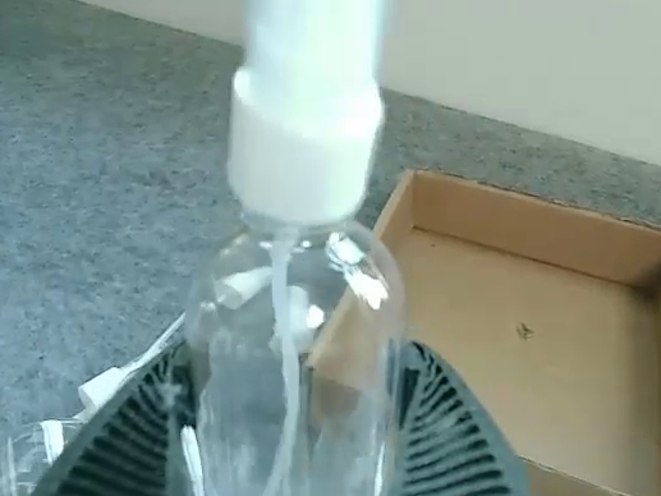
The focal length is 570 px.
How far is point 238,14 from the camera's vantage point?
0.524m

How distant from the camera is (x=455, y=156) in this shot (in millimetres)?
407

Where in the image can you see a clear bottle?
(290, 356)

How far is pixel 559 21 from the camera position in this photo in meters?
0.399

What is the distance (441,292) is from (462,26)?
227mm

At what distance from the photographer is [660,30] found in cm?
37.5

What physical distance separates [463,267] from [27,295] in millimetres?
235

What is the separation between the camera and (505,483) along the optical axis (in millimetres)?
81

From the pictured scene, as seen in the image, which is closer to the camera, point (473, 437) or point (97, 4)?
point (473, 437)

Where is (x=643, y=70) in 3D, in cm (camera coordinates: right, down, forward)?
(21.0, -11.9, 39.1)

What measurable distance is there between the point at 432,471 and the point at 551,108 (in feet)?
1.315

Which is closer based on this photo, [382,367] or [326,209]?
[326,209]

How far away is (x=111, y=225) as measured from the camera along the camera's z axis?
1.124ft

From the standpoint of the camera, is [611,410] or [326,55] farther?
[611,410]

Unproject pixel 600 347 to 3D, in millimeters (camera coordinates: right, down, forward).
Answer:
(133, 49, 289)

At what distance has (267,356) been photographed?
10.2cm

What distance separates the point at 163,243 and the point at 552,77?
298mm

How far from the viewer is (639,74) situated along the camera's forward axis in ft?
1.293
